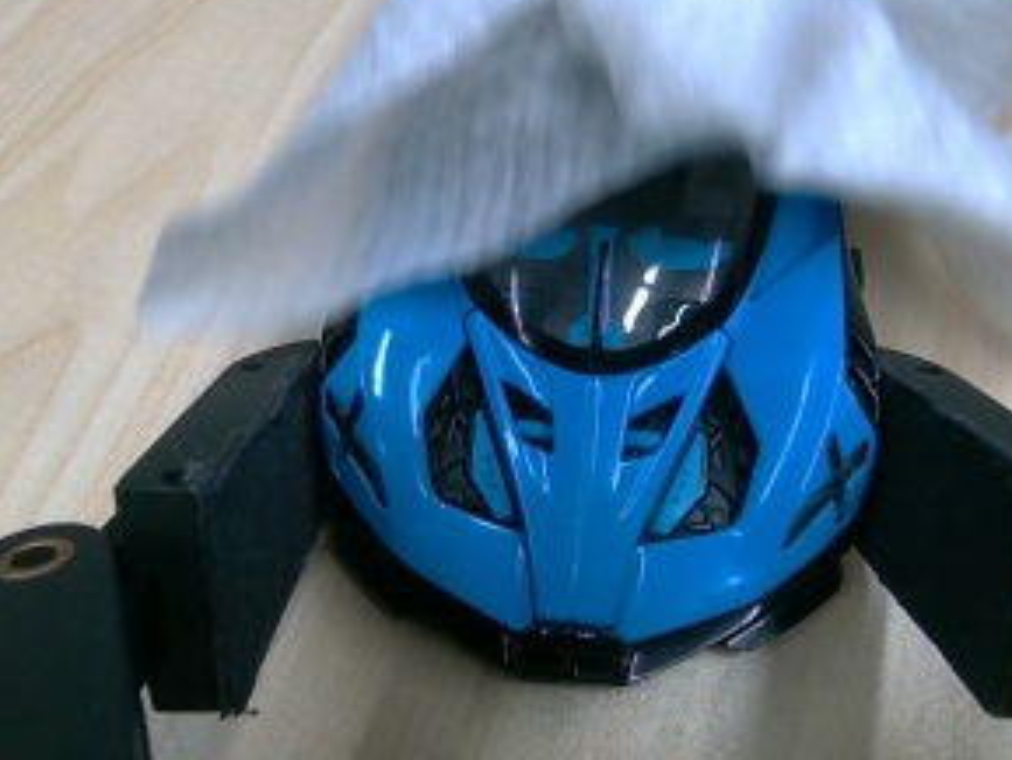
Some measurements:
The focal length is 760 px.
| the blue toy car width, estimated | 6.0 centimeters |
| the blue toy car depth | 8.1 centimeters |
